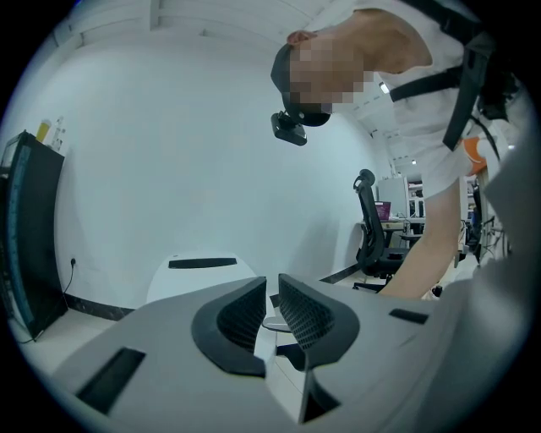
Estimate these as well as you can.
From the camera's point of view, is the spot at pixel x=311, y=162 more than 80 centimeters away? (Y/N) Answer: Y.
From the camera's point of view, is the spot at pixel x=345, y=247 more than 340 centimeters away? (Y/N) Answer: N.
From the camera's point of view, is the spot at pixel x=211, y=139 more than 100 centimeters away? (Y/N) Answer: N.
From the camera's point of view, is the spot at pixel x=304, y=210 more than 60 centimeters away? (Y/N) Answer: Y.
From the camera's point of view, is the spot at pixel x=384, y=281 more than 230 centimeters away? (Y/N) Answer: N.
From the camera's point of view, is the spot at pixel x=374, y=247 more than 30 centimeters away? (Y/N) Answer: Y.
